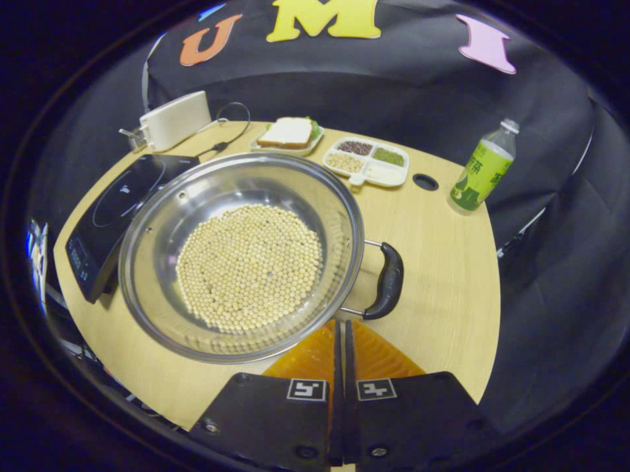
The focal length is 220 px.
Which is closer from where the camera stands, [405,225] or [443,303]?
[443,303]

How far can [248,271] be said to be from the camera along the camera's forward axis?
23.5 cm

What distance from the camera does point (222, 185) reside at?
10.73 inches

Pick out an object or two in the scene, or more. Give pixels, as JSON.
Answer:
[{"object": "induction cooktop", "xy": [115, 216]}, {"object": "toaster", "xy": [175, 120]}]

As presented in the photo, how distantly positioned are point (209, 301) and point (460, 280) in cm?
32.6

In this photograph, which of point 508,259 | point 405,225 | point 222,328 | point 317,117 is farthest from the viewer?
point 508,259

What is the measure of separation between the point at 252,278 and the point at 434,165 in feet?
1.56

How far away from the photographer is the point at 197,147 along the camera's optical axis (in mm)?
473

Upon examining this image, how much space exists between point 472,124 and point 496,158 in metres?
0.38

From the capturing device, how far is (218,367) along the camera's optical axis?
175 mm

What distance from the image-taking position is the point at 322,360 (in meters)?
0.09

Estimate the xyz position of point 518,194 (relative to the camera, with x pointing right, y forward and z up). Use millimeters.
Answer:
(718, 480, 182)

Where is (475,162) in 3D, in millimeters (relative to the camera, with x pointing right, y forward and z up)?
(248, 245, 136)

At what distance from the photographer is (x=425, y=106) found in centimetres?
44.1

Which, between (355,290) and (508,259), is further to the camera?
(508,259)

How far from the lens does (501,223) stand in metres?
0.61

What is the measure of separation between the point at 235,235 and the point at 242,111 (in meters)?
0.61

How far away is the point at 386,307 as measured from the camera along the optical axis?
0.478ft
